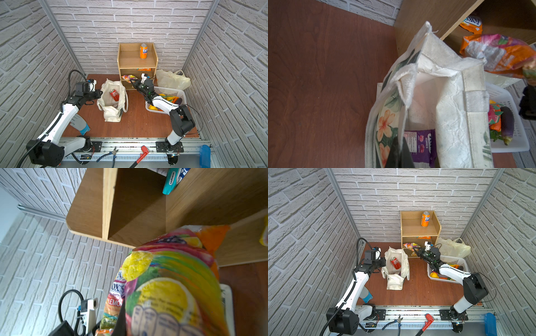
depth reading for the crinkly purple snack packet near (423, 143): 21.0 centimetres.
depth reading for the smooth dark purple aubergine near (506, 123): 44.3 centimetres.
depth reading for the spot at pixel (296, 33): 28.3 centimetres.
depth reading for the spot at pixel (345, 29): 35.4 centimetres.
